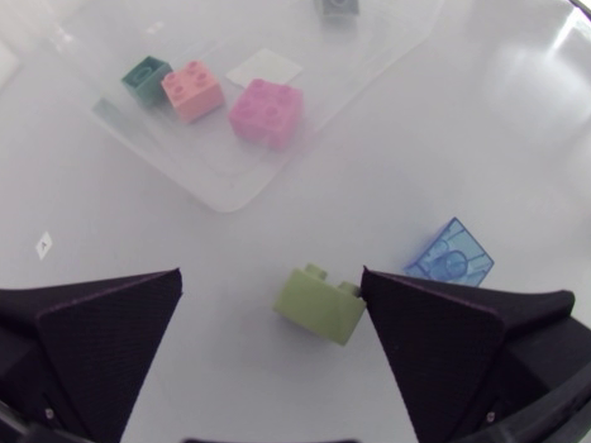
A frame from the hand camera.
Q: Which one is closer to the lens, pixel (323, 181) or pixel (39, 70), in this image?
A: pixel (323, 181)
Q: How far is pixel (243, 260) from me, looking through this camera in inches? Number only.
A: 5.6
Q: Estimate depth: pixel (366, 346). I need it in inches. Number only.
A: 5.0
Q: From where the camera sits, does pixel (53, 89) lie nearer than pixel (172, 220)?
A: no
Q: Estimate the real-world distance between pixel (243, 260) and pixel (53, 89). I need it in inches. Number only.
A: 11.6
Q: How far is pixel (468, 234) from me, looking through this camera in inches? Number only.
A: 4.7
Q: how far away is pixel (366, 346) from pixel (39, 70)
I need it in inches. Number only.
A: 18.5
Q: How distant is pixel (172, 220) from pixel (468, 234) in inches? Number only.
A: 6.1
